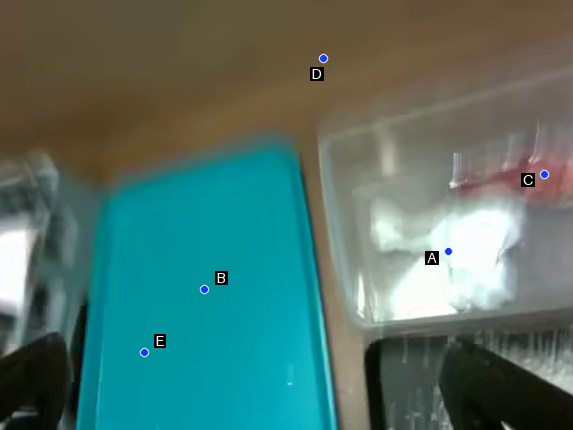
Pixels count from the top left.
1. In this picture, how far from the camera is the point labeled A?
Around 38.6 cm.
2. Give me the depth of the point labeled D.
Somewhere near 54.5 cm.
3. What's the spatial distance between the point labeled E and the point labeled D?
Roughly 45.4 cm.
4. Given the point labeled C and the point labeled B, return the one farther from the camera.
The more distant is the point labeled B.
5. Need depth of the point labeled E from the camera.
45.7 cm, roughly.
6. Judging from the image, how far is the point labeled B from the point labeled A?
I get 27.3 cm.
